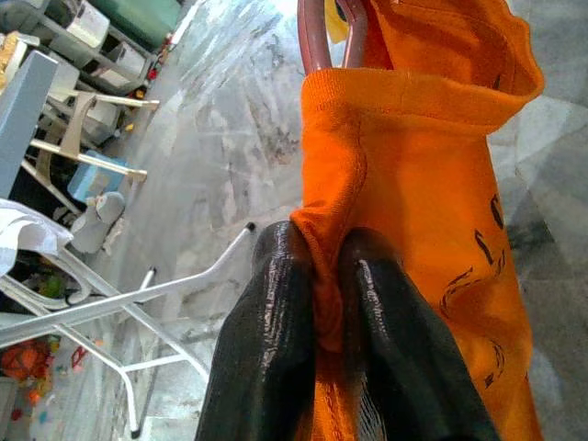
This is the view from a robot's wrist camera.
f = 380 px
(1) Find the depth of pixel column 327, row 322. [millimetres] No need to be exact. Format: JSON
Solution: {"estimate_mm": 74}
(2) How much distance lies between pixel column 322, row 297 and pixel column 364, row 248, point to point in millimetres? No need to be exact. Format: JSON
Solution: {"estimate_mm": 13}
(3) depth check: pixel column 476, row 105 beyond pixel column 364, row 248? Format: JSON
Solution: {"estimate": true}
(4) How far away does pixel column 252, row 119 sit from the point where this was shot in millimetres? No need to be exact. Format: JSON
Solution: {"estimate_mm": 1404}
